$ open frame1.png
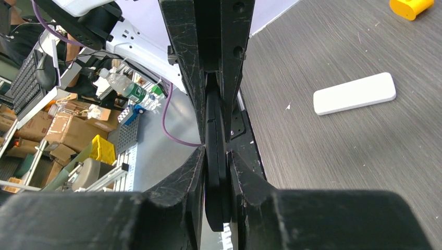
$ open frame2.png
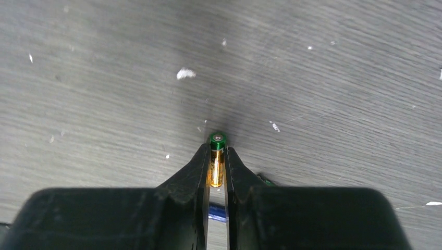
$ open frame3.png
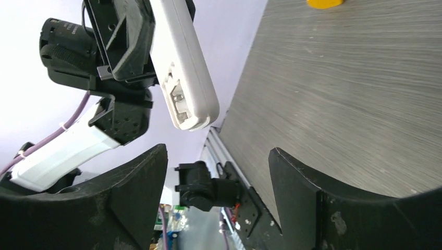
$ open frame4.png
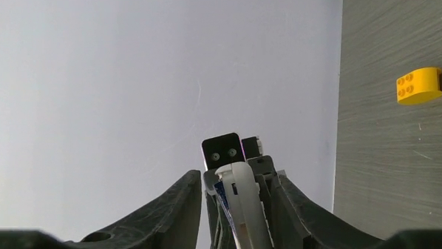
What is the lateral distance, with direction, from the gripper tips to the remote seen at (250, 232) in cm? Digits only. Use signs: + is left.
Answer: -0.6
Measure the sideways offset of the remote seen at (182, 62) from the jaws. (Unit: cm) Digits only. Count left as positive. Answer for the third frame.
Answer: +1.6
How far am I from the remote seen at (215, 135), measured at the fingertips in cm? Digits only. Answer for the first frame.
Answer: 1.5
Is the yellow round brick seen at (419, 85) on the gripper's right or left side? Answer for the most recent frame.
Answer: right
